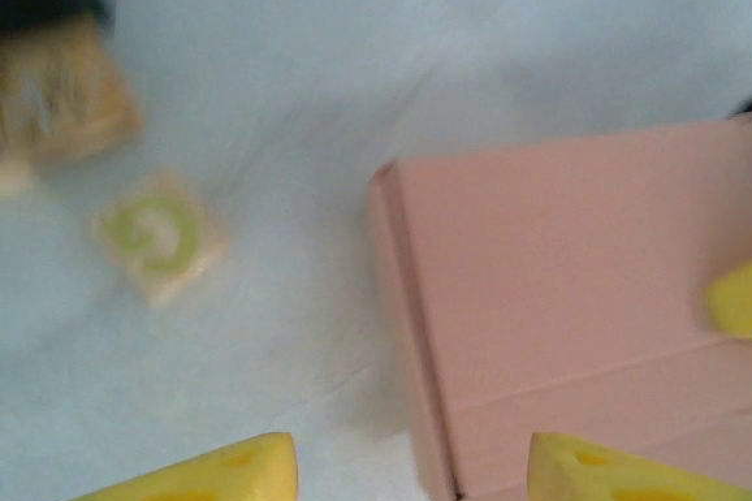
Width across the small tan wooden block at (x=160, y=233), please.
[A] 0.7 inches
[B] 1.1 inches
B
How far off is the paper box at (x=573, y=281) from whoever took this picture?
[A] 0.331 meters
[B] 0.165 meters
B
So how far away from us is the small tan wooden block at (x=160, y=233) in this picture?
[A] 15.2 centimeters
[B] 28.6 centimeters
A
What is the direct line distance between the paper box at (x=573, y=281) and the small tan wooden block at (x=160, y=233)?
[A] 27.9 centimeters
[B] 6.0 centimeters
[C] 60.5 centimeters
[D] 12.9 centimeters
D
